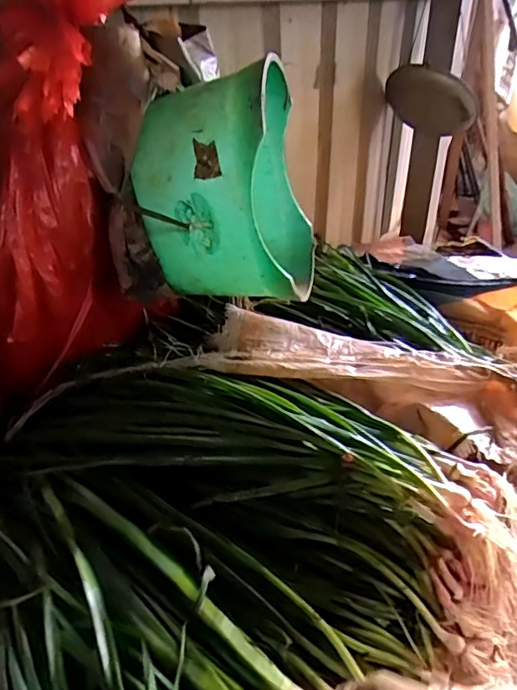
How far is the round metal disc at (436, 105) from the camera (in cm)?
140.8
